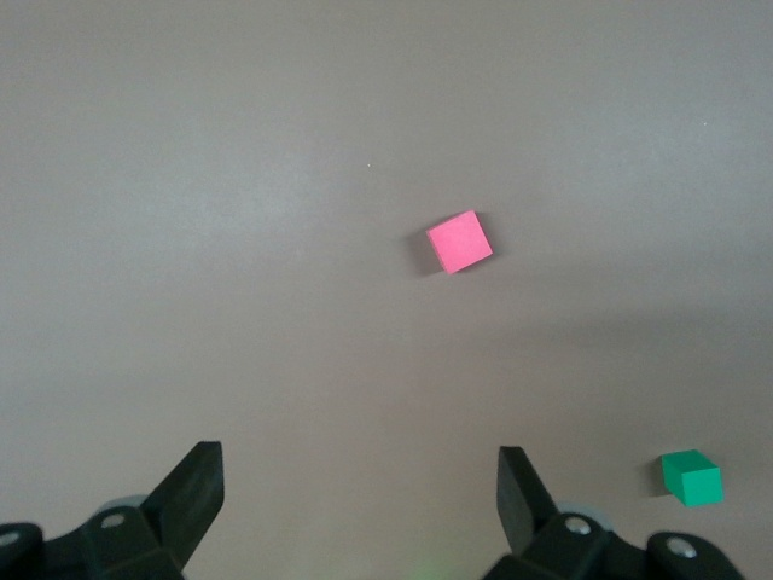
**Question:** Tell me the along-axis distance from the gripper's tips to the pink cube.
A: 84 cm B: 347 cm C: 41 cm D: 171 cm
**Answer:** C

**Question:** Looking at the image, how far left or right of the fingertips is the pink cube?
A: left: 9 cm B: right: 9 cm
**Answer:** B

